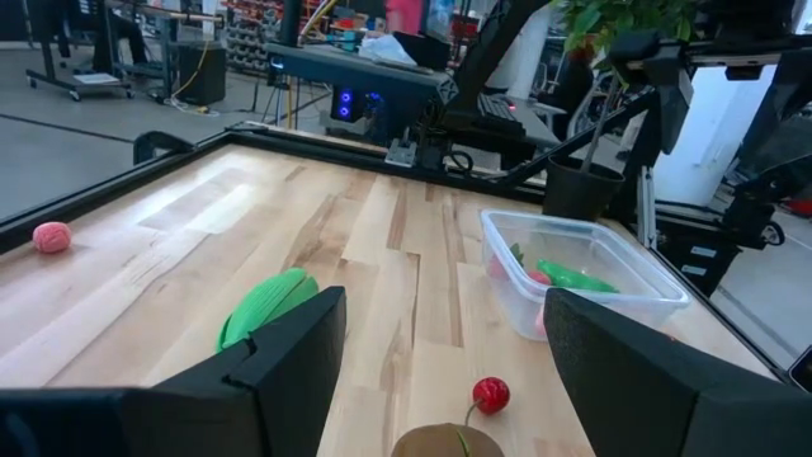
In the direction the gripper is pointing, how far off is the small pink ball at column 52, row 234?
1. 61.3 cm 2. 24.1 cm 3. 38.4 cm
=> 2
Which side of the fingers is the small pink ball at column 52, row 234 on, and how far over?
1. 32.8 cm to the left 2. 32.8 cm to the right
=> 1
